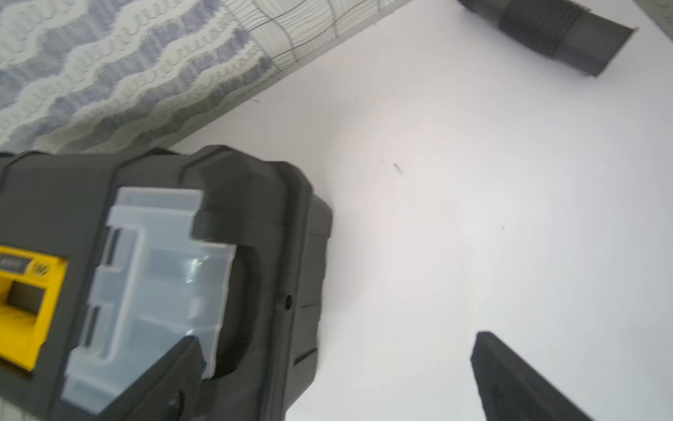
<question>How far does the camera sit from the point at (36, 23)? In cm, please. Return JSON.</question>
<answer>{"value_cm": 28.1}</answer>
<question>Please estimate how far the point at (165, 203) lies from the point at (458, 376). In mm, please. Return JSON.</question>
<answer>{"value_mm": 283}</answer>
